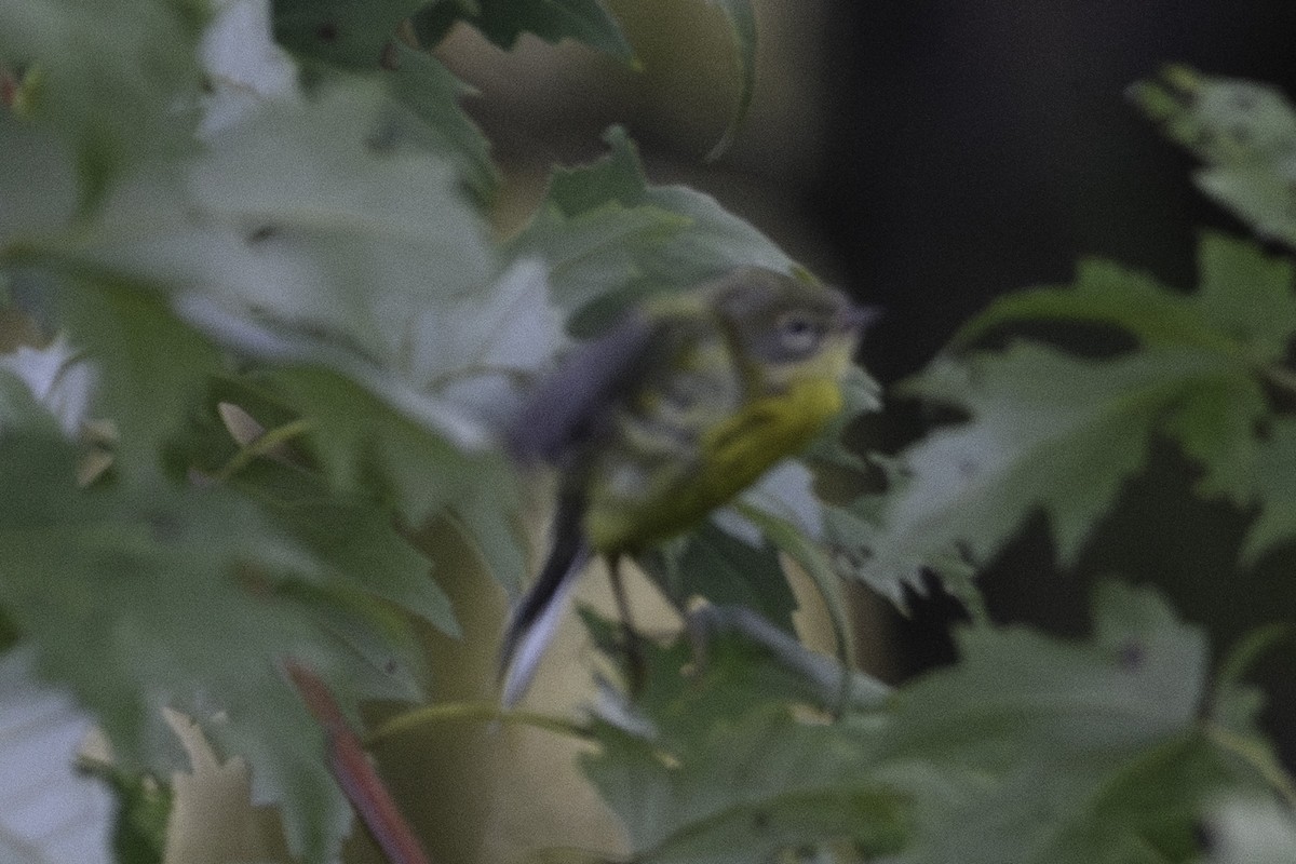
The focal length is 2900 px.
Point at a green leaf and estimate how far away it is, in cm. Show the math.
Location: (1050, 448)
Opposite edges: (848, 534), (1244, 375)
Size in pixels = √((1244 - 848)² + (534 - 375)²) = 427 px
Physical size ≈ 8.3 cm
Distance = focal length × physical size / size in pixels = 2900 × 8.3 / 427 = 56.4 cm
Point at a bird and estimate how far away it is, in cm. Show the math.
Location: (670, 426)
Opposite edges: (499, 674), (818, 281)
Size in pixels = √((818 - 499)² + (674 - 281)²) = 506 px
Physical size ≈ 10.5 cm
Distance = focal length × physical size / size in pixels = 2900 × 10.5 / 506 = 60.2 cm
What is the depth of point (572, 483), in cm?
60.1
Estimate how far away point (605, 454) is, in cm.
59.4
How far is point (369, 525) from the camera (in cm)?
67.2
